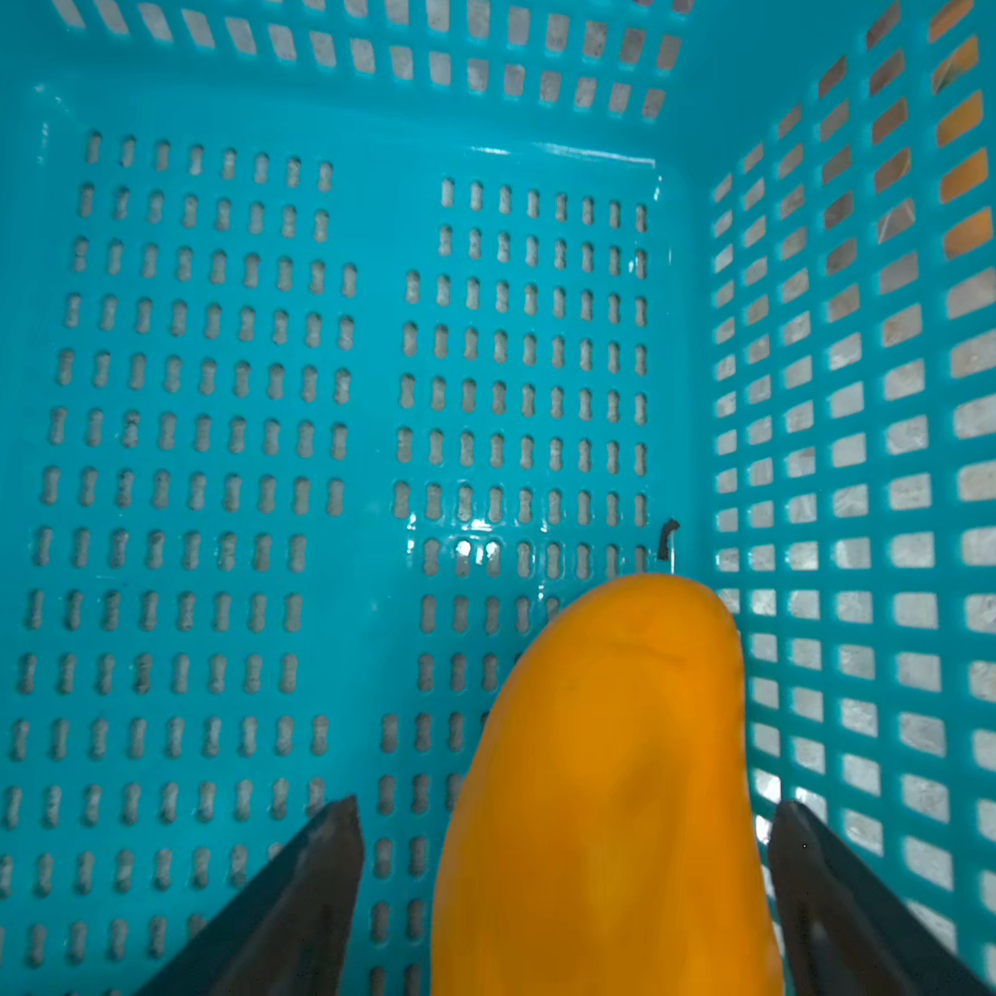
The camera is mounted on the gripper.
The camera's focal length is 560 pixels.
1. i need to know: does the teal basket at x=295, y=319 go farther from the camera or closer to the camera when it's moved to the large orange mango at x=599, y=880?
Closer.
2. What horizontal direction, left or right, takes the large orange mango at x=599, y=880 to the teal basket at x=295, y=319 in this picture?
Left.
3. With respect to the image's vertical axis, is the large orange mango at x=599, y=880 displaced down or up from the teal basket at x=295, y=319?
Down.
